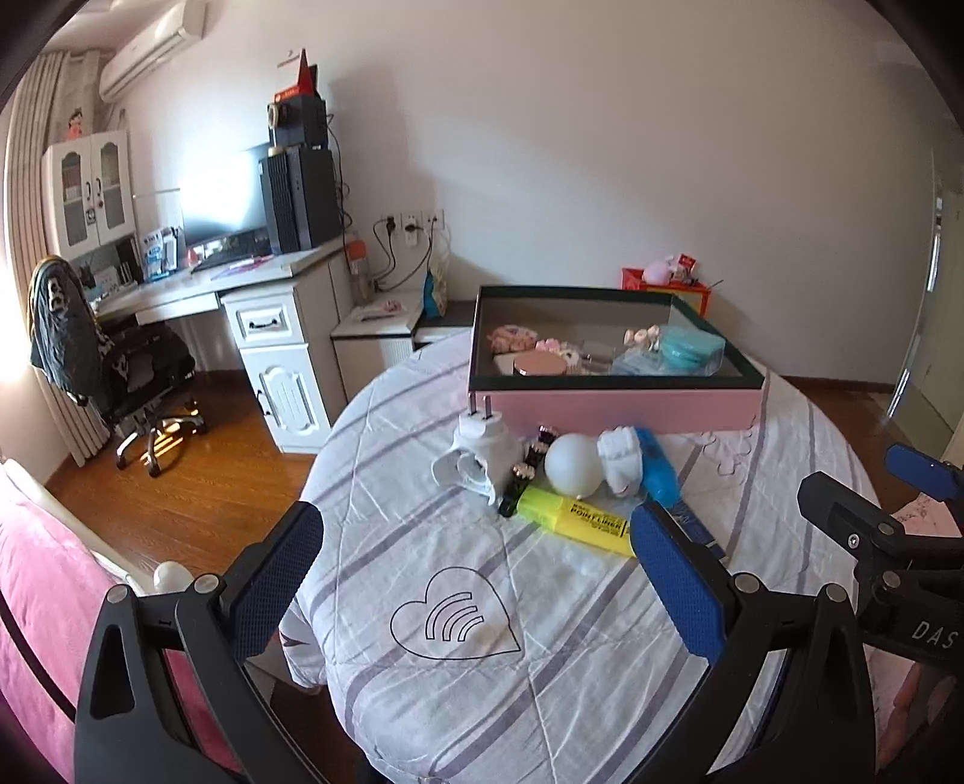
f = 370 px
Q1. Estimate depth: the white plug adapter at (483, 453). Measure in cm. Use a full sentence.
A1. From the lens, the white plug adapter at (483, 453) is about 24 centimeters away.

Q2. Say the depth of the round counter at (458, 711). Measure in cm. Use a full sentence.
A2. The distance from the camera to the round counter at (458, 711) is 13 centimeters.

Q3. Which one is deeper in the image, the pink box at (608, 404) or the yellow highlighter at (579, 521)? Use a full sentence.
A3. Comparing how far the yellow highlighter at (579, 521) and the pink box at (608, 404) are from the camera, the farther is the pink box.

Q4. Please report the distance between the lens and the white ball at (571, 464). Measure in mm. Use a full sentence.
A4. In this image, the depth of the white ball at (571, 464) is roughly 236 millimeters.

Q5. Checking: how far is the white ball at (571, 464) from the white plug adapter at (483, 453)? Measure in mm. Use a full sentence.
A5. The straight-line distance between the white ball at (571, 464) and the white plug adapter at (483, 453) is 59 millimeters.

